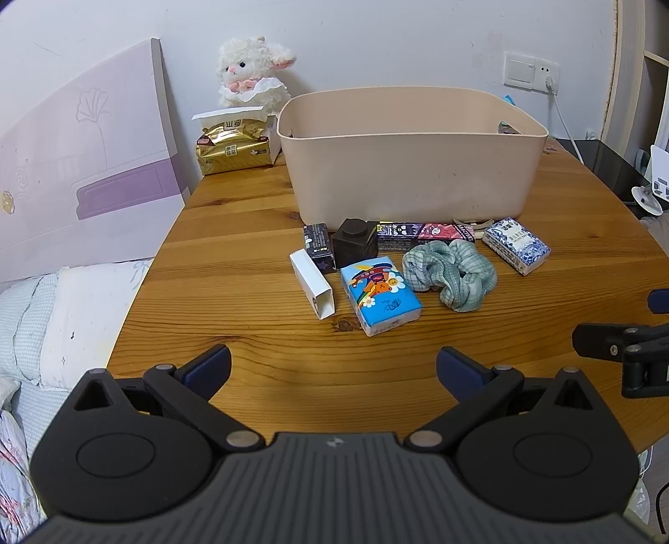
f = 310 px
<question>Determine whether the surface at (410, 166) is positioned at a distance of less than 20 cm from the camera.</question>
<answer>Nope.</answer>
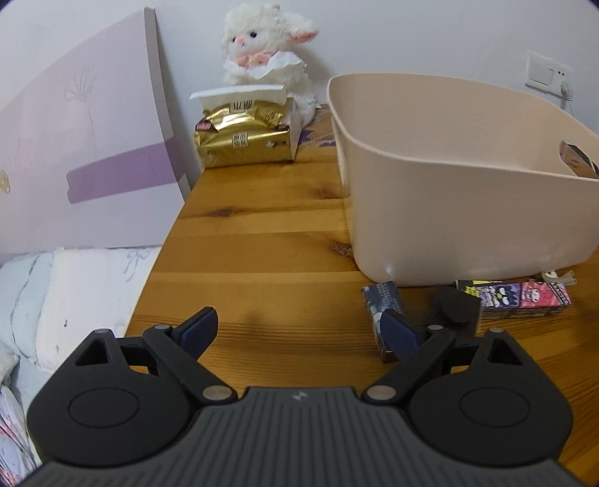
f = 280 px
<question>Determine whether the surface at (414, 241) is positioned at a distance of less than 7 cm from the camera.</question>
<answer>Nope.</answer>
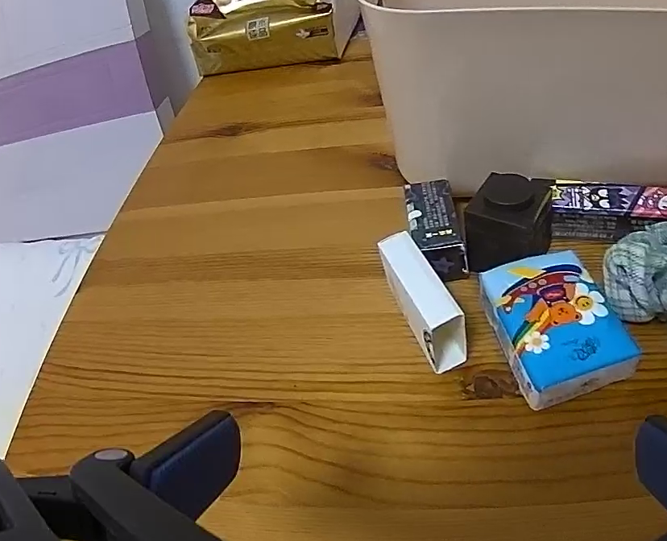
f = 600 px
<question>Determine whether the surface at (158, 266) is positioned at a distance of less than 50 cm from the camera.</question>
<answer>Yep.</answer>
